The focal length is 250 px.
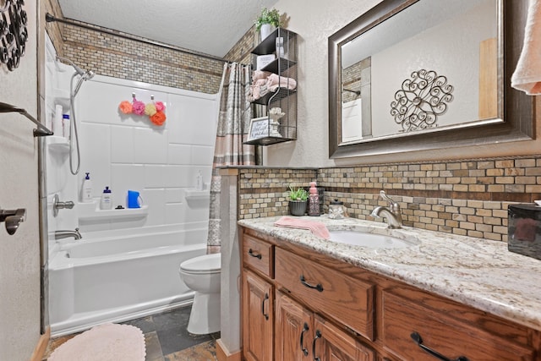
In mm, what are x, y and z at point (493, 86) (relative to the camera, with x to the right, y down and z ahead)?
(845, -356, 954)

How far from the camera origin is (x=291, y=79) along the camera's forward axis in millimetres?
1971

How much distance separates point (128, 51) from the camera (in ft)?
9.89

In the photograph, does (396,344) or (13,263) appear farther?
(13,263)

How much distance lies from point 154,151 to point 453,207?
116 inches

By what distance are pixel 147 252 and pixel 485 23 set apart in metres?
2.67

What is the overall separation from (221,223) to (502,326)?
1.28 m

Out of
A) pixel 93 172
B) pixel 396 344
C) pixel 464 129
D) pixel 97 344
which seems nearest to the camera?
pixel 396 344

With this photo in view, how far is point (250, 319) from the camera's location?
137 cm

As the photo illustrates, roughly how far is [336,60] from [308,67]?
0.32 meters

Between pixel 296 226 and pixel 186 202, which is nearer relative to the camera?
pixel 296 226

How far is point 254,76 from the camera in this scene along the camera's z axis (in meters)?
2.17

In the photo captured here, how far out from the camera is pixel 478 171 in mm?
994

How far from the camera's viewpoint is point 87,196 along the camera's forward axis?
2596 mm

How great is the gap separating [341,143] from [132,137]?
2.42m

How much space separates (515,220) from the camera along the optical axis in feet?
2.48

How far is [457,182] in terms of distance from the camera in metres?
1.06

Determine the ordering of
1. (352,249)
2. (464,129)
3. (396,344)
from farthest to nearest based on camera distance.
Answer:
(464,129) → (352,249) → (396,344)

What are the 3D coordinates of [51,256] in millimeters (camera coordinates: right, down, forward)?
(-1717, 596, 1970)

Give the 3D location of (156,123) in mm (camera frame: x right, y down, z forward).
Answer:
(-1345, -670, 2977)

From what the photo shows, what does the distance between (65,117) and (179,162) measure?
118 centimetres

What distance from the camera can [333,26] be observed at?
1677mm

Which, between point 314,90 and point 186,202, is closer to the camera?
point 314,90
